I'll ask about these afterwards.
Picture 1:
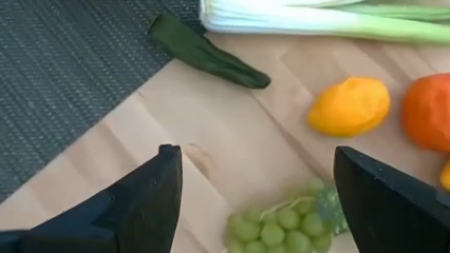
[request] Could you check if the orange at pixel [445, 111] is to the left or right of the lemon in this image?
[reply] right
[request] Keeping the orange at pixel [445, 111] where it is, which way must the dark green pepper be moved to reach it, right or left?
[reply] right
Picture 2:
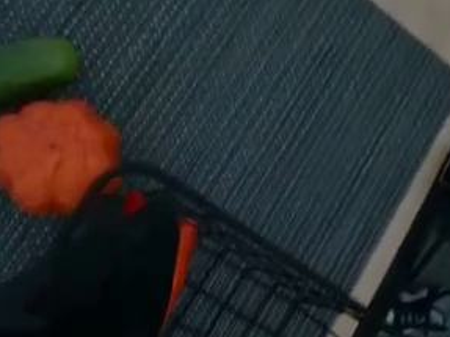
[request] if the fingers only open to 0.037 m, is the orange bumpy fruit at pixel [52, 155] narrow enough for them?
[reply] no
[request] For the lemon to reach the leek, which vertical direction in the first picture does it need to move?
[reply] up
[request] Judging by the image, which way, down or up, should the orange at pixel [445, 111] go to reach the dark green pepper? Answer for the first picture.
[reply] up
